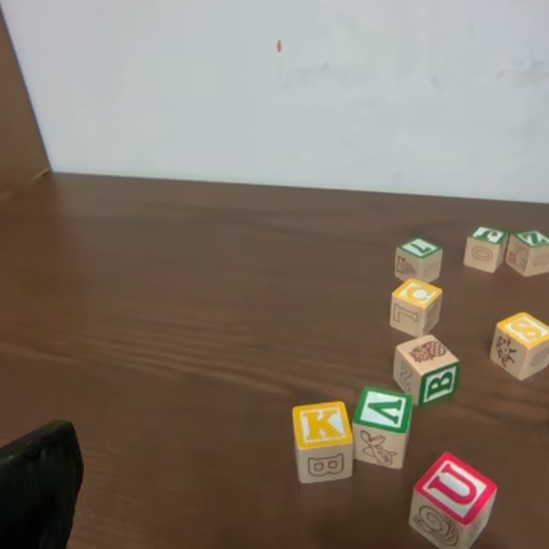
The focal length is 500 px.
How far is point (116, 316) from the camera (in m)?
0.41
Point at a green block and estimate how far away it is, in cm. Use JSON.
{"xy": [385, 406], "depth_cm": 28.2}
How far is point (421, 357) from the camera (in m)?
0.32
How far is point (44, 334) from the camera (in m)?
0.39
